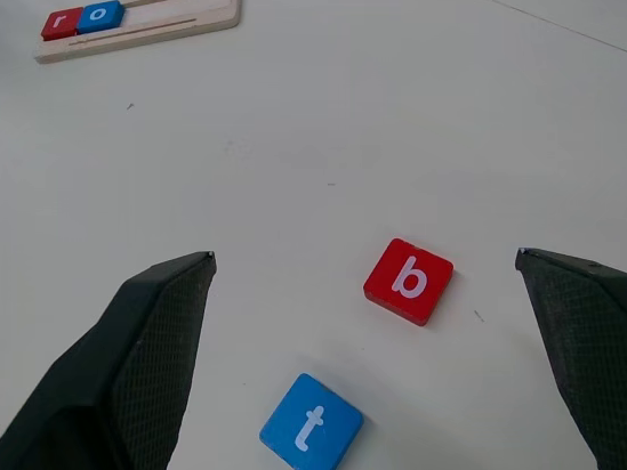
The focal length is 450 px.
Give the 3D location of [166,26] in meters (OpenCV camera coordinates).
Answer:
(-0.111, -0.157, 0.335)

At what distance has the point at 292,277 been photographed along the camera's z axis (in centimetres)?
21.3

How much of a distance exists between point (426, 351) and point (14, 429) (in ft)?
0.509

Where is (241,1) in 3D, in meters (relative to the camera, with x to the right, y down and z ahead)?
(-0.056, -0.182, 0.344)

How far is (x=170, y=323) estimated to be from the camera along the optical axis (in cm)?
7.7

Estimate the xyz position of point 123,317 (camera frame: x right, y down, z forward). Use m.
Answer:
(-0.029, 0.013, 0.069)

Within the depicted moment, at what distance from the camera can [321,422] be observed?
0.551 ft

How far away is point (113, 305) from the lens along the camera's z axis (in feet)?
0.234

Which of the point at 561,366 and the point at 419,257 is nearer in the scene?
the point at 561,366

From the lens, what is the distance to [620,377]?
68 mm

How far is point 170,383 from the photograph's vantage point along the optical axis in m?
0.075

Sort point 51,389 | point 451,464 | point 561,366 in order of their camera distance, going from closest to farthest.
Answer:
point 51,389, point 561,366, point 451,464

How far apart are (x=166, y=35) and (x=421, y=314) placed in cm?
28.3

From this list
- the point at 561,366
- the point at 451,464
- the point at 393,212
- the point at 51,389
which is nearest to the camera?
the point at 51,389

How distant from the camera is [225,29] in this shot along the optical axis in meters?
0.331

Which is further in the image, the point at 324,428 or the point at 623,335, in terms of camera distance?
the point at 324,428

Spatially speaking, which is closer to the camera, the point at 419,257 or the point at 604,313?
the point at 604,313

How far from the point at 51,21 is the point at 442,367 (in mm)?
395

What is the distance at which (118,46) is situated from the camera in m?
0.341

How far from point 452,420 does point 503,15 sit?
0.856ft

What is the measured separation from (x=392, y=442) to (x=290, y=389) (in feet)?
0.140

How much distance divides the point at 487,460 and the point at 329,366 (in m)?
0.067

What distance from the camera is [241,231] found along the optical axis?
0.233 meters
